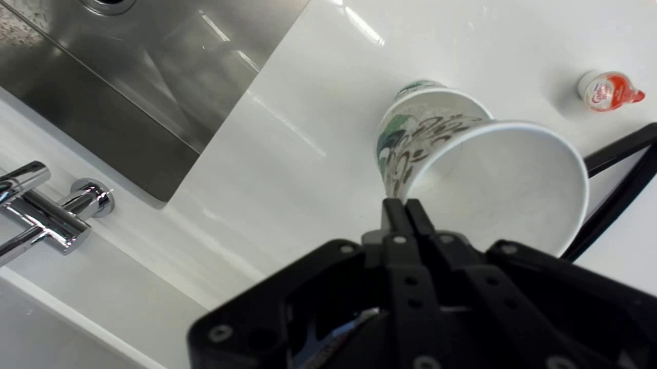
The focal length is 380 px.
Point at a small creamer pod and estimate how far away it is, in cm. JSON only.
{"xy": [606, 90], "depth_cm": 31.9}
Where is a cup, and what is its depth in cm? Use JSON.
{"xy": [503, 185], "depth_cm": 23.3}
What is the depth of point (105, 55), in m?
0.580
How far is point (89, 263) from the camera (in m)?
0.472
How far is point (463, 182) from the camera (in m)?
0.269
